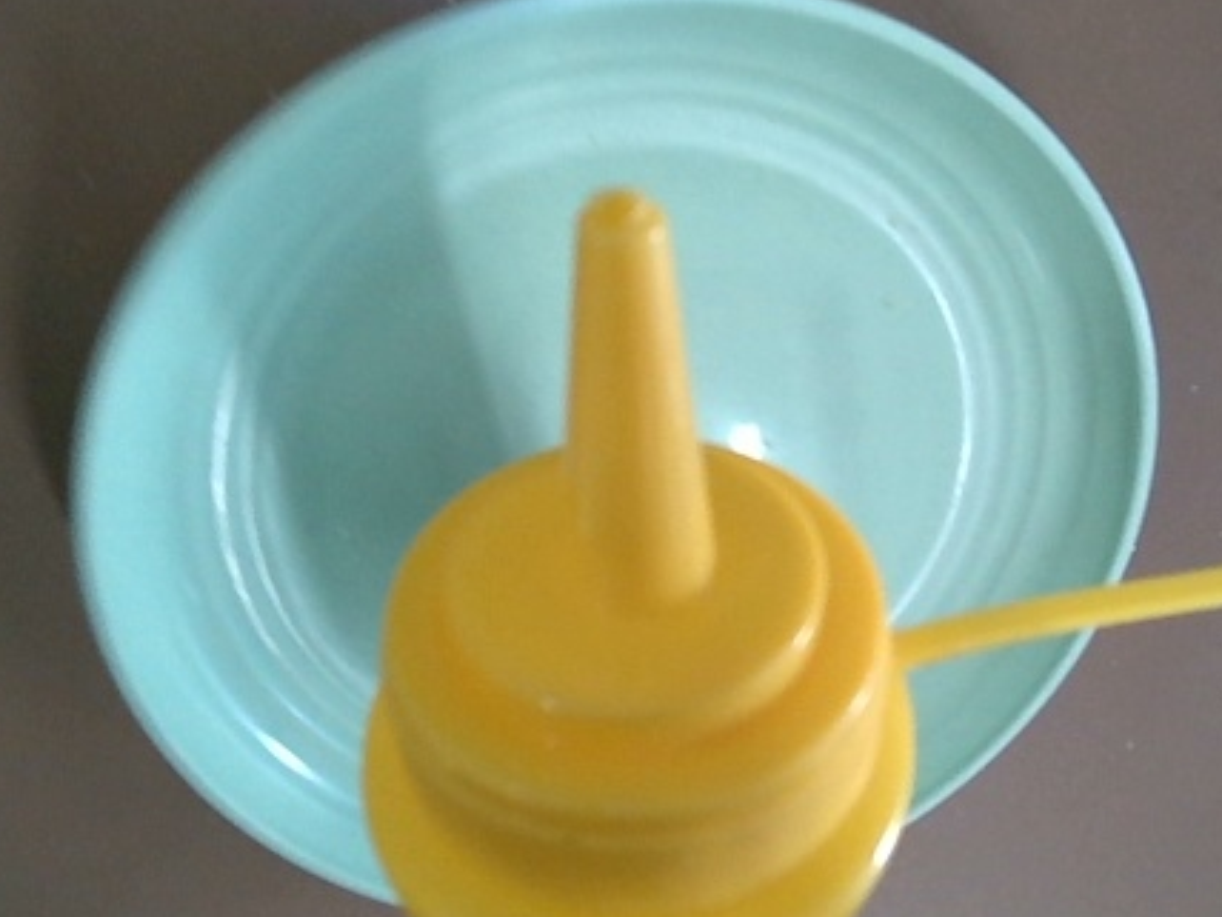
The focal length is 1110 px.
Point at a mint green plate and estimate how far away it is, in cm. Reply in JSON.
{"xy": [917, 324], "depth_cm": 22.1}
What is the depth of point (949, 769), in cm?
25.9
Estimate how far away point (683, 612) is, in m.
0.096
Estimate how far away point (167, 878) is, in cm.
24.8
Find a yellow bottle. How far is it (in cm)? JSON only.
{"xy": [638, 775], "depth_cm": 9.3}
